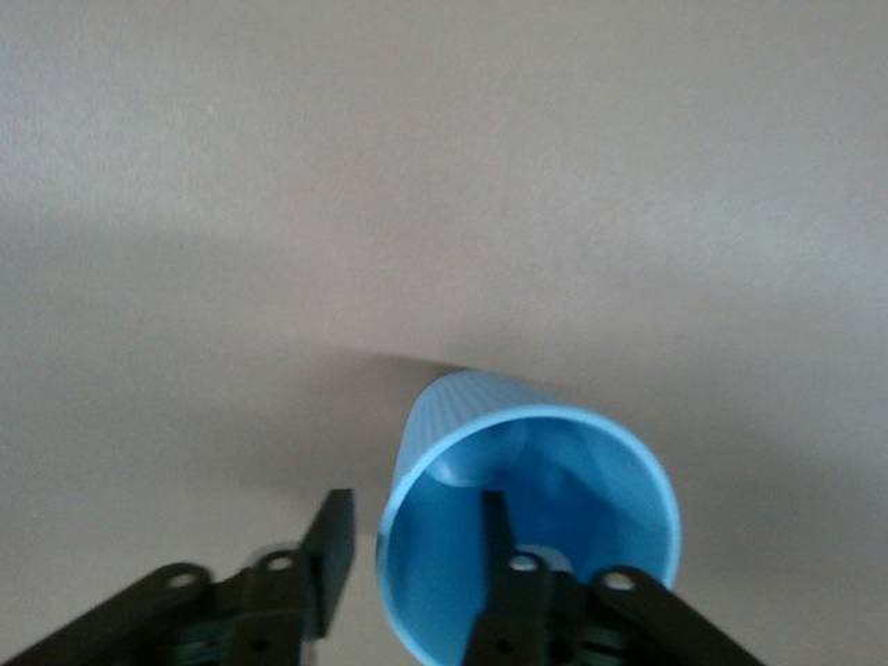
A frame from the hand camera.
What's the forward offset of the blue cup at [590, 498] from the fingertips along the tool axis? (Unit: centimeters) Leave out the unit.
1.5
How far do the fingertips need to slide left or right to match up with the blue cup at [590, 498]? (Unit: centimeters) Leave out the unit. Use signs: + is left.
-5.8
